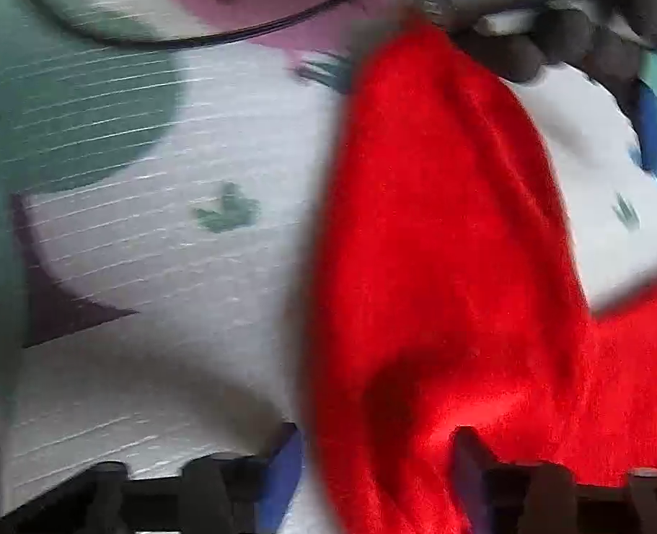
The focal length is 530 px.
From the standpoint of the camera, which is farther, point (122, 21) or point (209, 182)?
point (122, 21)

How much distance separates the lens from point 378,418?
0.17 metres

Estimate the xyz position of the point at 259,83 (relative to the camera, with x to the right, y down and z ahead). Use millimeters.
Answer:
(-33, -85, 236)

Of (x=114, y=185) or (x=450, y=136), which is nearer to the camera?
(x=114, y=185)

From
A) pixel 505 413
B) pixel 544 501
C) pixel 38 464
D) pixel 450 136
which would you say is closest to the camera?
pixel 544 501

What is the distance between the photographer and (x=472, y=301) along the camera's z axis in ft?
0.68

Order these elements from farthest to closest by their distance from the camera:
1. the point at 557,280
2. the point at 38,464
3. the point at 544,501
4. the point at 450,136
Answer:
the point at 450,136, the point at 557,280, the point at 38,464, the point at 544,501

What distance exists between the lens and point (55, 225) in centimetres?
16.9

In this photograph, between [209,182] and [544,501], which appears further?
[209,182]

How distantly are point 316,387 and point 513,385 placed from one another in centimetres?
7.5

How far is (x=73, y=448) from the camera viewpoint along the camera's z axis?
136 millimetres

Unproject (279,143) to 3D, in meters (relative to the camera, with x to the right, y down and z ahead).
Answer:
(-0.021, -0.051, 0.220)

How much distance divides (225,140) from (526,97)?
0.20 meters

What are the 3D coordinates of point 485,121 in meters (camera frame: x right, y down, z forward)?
(0.082, -0.078, 0.269)

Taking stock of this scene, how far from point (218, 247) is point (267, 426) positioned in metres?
0.06

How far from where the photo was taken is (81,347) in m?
0.15

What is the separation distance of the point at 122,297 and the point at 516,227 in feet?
0.57

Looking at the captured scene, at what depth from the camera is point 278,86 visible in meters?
0.24

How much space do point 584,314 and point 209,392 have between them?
16.4 centimetres

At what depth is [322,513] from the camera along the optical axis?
0.489ft

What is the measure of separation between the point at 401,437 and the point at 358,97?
161mm

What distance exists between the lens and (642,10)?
152 millimetres

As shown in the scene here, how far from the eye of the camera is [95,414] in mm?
143
